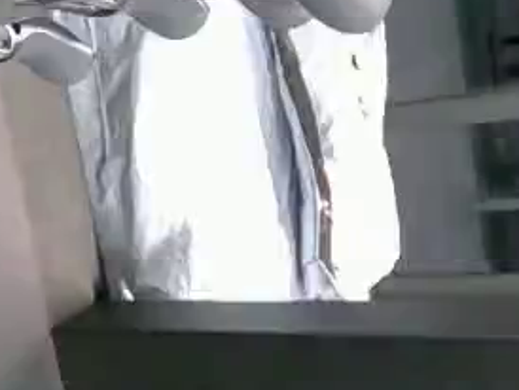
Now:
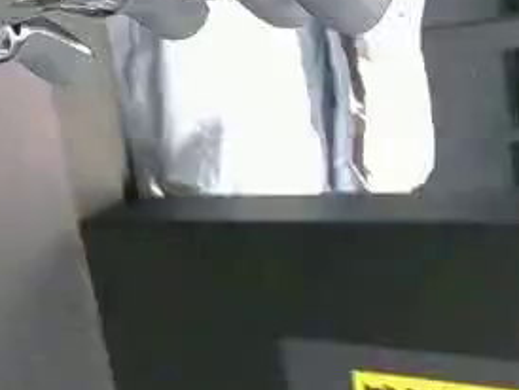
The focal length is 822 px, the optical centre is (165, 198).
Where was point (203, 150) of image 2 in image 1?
[173, 255]
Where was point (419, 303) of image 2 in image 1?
out of view
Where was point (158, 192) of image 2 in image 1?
[128, 295]
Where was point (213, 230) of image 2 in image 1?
[187, 338]
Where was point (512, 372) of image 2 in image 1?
out of view
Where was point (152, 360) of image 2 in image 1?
out of view
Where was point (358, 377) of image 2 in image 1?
out of view
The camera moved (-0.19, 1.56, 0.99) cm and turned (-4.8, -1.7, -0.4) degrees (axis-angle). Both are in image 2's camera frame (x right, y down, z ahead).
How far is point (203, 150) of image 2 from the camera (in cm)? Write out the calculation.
Match in image 1: (173, 255)
Lens distortion: small
With the camera's turn undone = (173, 255) rotated by (4.8, 1.7, 0.4) degrees = (197, 186)
Shift in y = 186 - 150 = 36 px
Pixels from centre = 186 - 198 = -12 px
Depth = (focal length × move down - pixels from centre × move ahead) / shift = (822 × 1.56 - (-12) × 0.99) / 36 = (1282.32 - (-11.88)) / 36 = 1294.2 / 36 = 36.0 cm
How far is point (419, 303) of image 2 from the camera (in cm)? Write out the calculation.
Match in image 1: out of view, so can't triangulate
Depth by eye ≈ 26.2 cm
